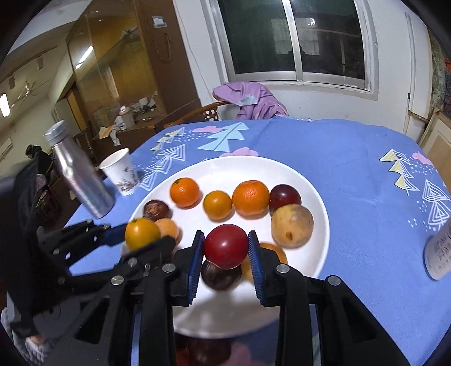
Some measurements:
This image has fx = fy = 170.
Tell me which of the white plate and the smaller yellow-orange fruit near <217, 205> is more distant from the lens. The smaller yellow-orange fruit.
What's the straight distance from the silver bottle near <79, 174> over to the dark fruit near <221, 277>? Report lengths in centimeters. About 30.9 cm.
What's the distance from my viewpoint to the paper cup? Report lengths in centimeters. About 29.9 cm.
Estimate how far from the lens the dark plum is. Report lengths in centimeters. About 18.9 cm.
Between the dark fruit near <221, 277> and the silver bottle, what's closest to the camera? The dark fruit.
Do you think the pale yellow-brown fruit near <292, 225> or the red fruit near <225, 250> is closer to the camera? The red fruit.
